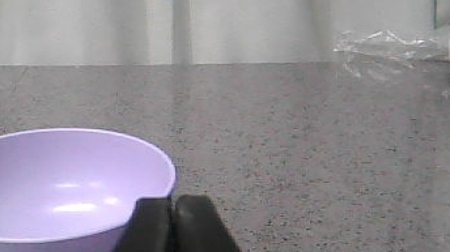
Input: do i go right to grab the lavender bowl at (25,210)?
[A] Yes
[B] No
Output: B
Input: Approach-axis distance from fingertips to the lavender bowl at (25,210), please.
[A] 23 centimetres
[B] 11 centimetres
Output: A
